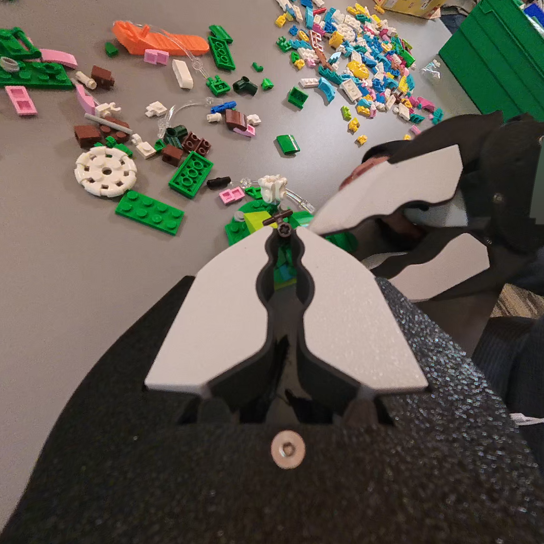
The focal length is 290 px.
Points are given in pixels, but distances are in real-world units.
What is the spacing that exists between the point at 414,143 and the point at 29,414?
0.203 m

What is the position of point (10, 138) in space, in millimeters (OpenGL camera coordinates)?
(-129, 68, -143)

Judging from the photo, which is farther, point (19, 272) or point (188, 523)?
point (19, 272)

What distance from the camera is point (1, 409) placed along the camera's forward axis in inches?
4.50

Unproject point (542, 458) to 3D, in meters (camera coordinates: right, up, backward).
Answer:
(0.155, -0.105, -0.165)

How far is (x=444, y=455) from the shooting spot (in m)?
0.051

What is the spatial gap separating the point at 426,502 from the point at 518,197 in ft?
0.556

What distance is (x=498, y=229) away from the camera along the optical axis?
5.90 inches

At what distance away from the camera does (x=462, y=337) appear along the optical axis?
10.07 inches

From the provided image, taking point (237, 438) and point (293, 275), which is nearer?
point (237, 438)

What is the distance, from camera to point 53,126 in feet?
0.507

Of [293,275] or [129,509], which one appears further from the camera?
[293,275]

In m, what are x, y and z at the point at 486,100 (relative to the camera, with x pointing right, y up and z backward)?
(0.429, 0.346, -0.523)

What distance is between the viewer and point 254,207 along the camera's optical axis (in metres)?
0.180

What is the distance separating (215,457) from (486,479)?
4.7cm

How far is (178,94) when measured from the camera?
201 mm

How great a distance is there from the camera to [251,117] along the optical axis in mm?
221

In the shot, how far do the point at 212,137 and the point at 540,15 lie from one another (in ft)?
6.724

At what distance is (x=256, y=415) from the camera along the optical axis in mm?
154

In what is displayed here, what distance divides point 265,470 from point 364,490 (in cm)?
1.6

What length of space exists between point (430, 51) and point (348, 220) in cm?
65.2
